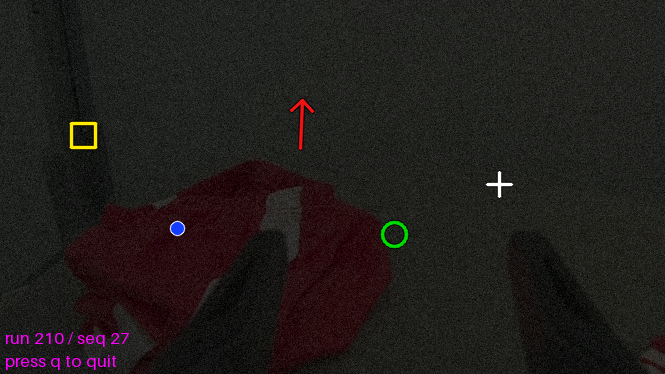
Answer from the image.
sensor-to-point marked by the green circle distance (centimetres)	40
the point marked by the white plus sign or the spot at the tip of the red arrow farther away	spot at the tip of the red arrow
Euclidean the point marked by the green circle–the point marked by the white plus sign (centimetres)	14
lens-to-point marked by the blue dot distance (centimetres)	33
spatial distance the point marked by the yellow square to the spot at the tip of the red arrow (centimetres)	37
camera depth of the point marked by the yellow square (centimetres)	93
